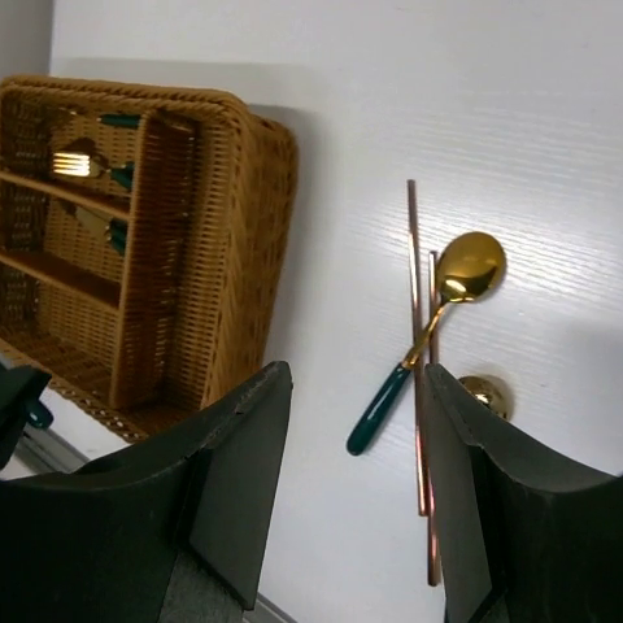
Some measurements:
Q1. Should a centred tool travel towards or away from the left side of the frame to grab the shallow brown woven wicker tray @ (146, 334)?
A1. towards

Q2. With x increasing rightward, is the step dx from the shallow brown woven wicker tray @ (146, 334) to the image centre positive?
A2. yes

